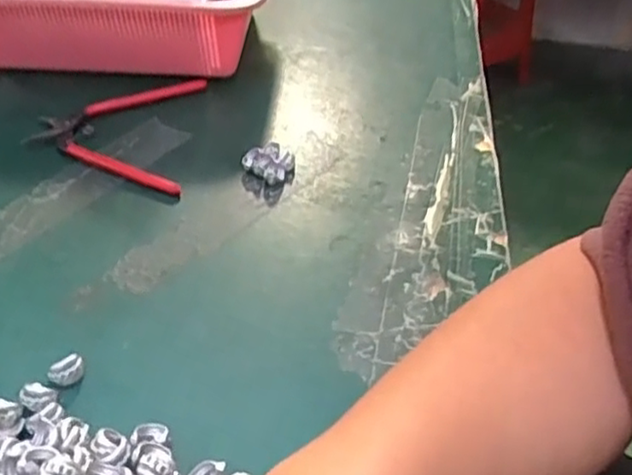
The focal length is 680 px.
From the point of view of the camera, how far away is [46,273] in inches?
16.32

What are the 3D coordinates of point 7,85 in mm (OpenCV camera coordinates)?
(-262, -130, 576)

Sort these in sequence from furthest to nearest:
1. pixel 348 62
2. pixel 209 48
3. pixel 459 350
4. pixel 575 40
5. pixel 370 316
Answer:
pixel 575 40, pixel 348 62, pixel 209 48, pixel 370 316, pixel 459 350

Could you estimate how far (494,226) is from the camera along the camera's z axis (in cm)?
45.7

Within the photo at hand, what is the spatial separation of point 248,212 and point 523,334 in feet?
0.71

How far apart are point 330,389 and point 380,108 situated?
292 millimetres

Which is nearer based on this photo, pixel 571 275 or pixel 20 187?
pixel 571 275

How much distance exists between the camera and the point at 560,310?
29.8 centimetres

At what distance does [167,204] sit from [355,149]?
150 mm

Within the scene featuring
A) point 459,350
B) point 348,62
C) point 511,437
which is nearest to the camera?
point 511,437

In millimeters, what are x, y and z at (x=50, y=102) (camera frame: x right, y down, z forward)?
(-214, -109, 548)

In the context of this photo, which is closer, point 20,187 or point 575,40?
point 20,187

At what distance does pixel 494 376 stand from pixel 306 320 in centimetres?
13.7

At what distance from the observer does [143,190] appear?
471 millimetres

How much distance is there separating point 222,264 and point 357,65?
11.10 inches

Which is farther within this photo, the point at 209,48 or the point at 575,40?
the point at 575,40

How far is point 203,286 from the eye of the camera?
1.322 ft

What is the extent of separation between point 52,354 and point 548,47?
2334 millimetres

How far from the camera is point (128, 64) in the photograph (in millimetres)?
574

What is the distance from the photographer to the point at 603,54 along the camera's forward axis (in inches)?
95.68

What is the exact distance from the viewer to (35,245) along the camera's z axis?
0.43m

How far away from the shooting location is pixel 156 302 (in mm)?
396

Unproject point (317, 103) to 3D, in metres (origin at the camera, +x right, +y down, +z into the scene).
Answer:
(0.001, -0.110, 0.559)
